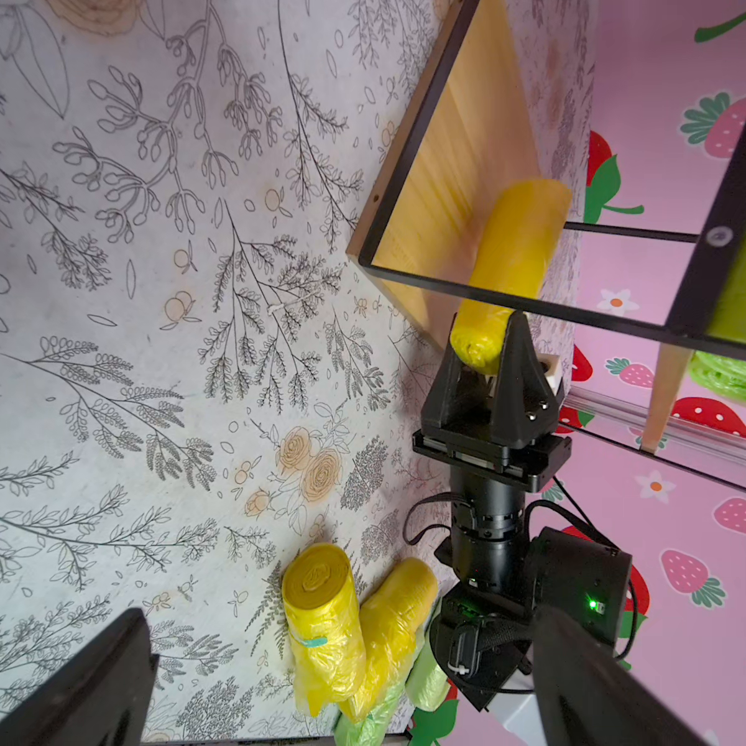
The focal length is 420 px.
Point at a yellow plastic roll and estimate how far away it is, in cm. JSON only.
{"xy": [316, 586], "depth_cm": 28.1}
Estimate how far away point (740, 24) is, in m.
0.393
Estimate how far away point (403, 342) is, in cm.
32.5
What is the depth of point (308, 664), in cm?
29.5
